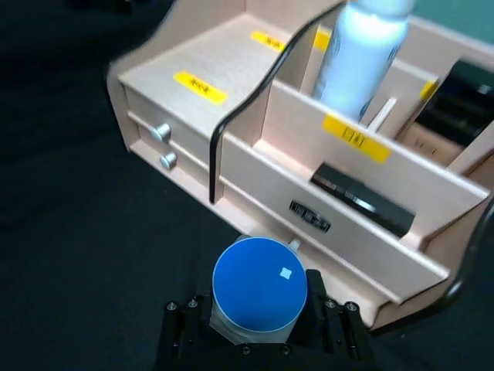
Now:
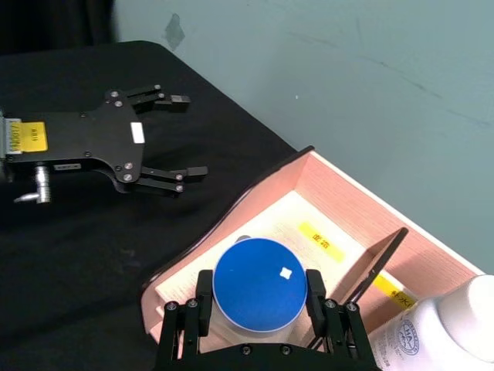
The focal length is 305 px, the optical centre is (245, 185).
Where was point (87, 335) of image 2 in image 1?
[73, 155]
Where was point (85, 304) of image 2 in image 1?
[67, 136]
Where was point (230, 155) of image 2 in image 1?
hidden
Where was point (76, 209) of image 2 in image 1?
[44, 73]
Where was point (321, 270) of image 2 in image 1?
[272, 60]
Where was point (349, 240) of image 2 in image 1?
hidden
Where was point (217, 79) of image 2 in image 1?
out of view
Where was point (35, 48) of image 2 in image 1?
out of view
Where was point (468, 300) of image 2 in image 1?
out of view
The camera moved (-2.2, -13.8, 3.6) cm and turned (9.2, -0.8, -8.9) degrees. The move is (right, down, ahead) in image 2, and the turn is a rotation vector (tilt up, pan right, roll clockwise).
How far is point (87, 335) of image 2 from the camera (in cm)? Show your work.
In image 1: (73, 155)
Lens distortion: small
With the camera's turn undone = (73, 155) rotated by (-9.2, 0.8, 8.9) degrees = (83, 178)
Disparity in y = 178 − 335 = -157 px
Pixels from centre = 178 − 185 = -7 px
Depth = (focal length × move down − pixels from centre × move ahead) ÷ disparity = (305 × (-13.8) − (-7) × 3.6) ÷ (-157) = (-4209 − (-25.2)) ÷ (-157) = -4183.8 ÷ (-157) = 26.6 cm
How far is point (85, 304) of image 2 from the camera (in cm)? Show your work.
In image 1: (67, 136)
Lens distortion: small
With the camera's turn undone = (67, 136) rotated by (-9.2, 0.8, 8.9) degrees = (82, 160)
Disparity in y = 160 − 304 = -144 px
Pixels from centre = 160 − 185 = -25 px
Depth = (focal length × move down − pixels from centre × move ahead) ÷ disparity = (305 × (-13.8) − (-25) × 3.6) ÷ (-144) = (-4209 − (-90)) ÷ (-144) = -4119 ÷ (-144) = 28.6 cm
